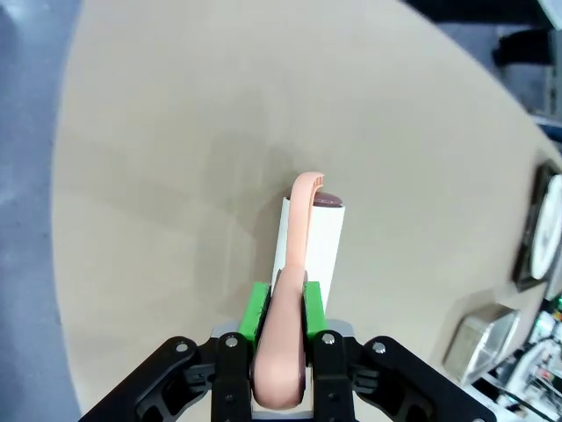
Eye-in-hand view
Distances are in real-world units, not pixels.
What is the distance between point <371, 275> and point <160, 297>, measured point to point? It's about 8.1 in.
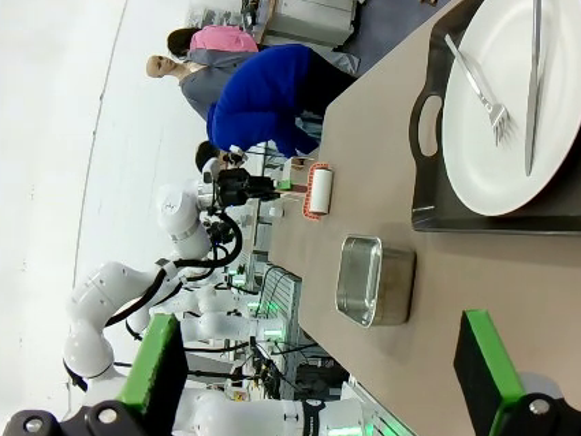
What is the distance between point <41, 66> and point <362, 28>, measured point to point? It's about 116.8 in.
